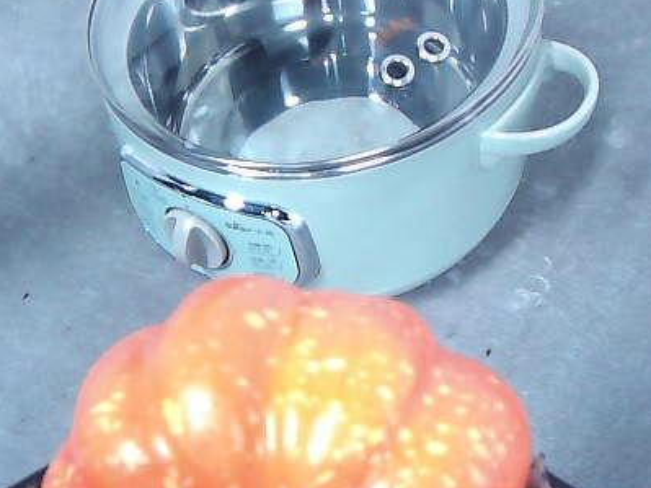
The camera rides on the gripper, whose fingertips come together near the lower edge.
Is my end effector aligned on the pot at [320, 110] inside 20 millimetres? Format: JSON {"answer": false}
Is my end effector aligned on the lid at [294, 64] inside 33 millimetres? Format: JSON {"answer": false}
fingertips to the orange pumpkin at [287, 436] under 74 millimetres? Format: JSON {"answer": true}
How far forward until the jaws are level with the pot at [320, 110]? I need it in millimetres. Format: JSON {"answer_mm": 420}
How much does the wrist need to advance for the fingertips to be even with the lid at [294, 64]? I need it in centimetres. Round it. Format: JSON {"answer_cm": 42}
